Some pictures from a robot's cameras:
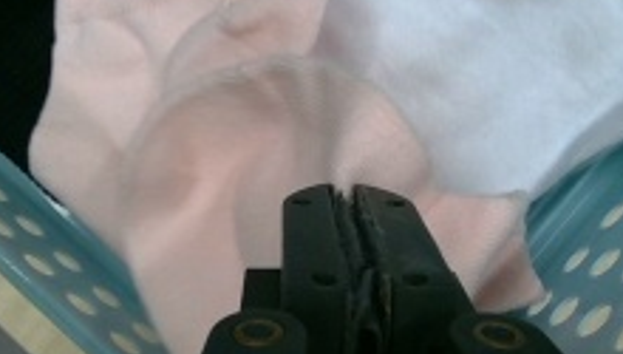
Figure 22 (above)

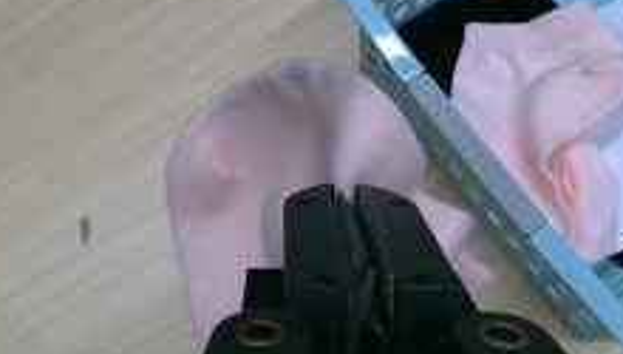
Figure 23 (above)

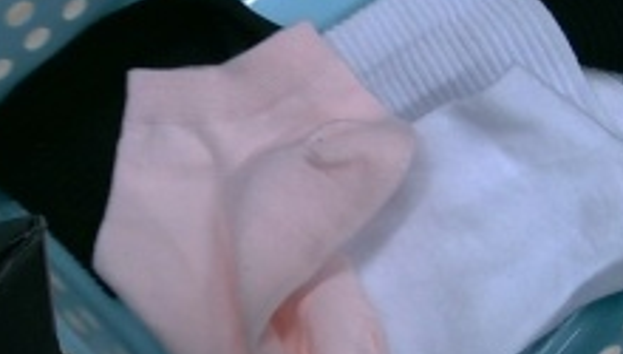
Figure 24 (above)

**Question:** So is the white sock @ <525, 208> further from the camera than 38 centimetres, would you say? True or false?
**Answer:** false

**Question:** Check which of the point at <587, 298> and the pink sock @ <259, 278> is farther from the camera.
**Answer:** the point at <587, 298>

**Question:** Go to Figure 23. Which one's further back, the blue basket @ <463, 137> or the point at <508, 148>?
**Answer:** the point at <508, 148>

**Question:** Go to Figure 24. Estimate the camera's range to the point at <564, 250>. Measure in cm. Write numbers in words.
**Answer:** twenty centimetres

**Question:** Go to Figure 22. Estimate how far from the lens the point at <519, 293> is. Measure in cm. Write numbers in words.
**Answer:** sixteen centimetres

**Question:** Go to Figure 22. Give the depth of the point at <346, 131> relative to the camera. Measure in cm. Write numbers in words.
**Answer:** fourteen centimetres

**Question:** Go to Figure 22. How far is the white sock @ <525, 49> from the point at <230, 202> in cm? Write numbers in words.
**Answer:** nine centimetres

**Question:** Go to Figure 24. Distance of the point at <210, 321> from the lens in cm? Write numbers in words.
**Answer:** eighteen centimetres

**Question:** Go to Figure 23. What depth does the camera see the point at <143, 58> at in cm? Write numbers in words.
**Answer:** thirty-seven centimetres

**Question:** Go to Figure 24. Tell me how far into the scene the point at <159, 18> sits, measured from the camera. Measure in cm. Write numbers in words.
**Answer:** twenty centimetres

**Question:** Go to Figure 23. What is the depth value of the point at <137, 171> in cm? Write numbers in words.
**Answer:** thirty-four centimetres

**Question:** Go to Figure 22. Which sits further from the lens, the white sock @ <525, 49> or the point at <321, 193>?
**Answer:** the white sock @ <525, 49>

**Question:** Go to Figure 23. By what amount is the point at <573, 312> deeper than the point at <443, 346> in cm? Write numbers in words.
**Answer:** twenty-one centimetres

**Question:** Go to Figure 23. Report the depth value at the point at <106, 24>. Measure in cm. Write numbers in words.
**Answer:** thirty-eight centimetres

